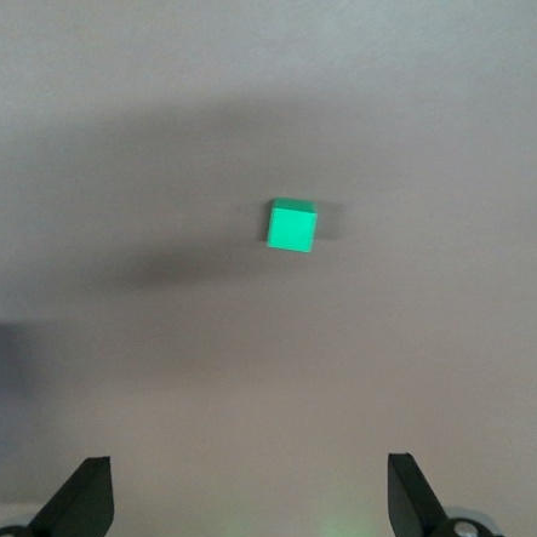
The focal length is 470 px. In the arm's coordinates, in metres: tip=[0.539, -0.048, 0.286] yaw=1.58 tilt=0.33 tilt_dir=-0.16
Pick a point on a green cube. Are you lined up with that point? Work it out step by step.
Green cube: pixel (293, 217)
Where the gripper would land: (282, 229)
Offset right in the picture ≈ 0.010 m
Offset up in the picture ≈ 0.011 m
Picture right, in the arm's axes = (cos(yaw), sin(yaw)) = (cos(1.58), sin(1.58)) = (-0.009, 1.000)
Picture up, in the arm's axes = (-sin(yaw), cos(yaw)) = (-1.000, -0.009)
Move = offset right × picture right + offset up × picture up = 0.010 × (-0.009, 1.000) + 0.011 × (-1.000, -0.009) = (-0.011, 0.010) m
New position = tip + move = (0.539, -0.048) + (-0.011, 0.010) = (0.528, -0.038) m
Distance to move = √((-0.011)² + 0.010²) = 0.015 m
Lined up (within 0.02 m)? 0.015 < 0.02, so yes
